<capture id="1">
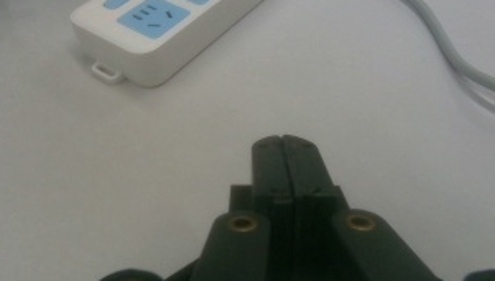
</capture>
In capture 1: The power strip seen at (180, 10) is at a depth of 23 centimeters.
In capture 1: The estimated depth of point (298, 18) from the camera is 27 centimeters.
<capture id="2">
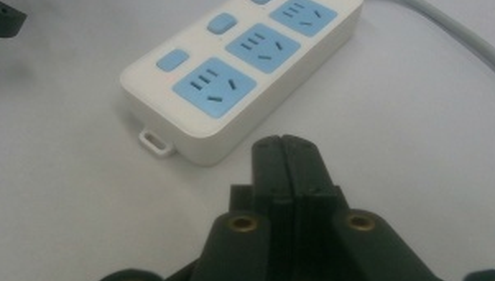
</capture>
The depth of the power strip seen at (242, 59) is 20 centimeters.
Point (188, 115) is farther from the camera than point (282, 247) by 10 centimeters.
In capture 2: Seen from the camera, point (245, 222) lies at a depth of 8 centimeters.
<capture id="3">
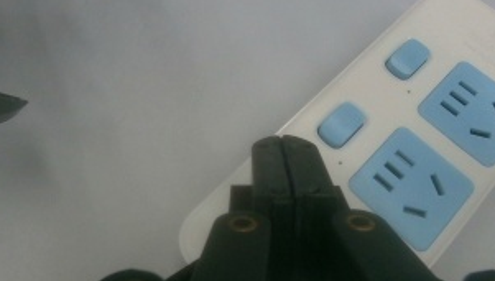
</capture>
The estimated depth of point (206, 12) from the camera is 19 centimeters.
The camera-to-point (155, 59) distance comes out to 18 centimeters.
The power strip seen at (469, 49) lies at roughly 15 centimeters from the camera.
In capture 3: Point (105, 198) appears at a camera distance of 15 centimeters.
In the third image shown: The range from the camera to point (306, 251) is 8 centimeters.
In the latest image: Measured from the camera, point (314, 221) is 8 centimeters away.
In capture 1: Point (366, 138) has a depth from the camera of 20 centimeters.
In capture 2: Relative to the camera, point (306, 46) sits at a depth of 21 centimeters.
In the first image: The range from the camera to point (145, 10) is 23 centimeters.
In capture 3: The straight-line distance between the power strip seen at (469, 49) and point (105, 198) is 17 centimeters.
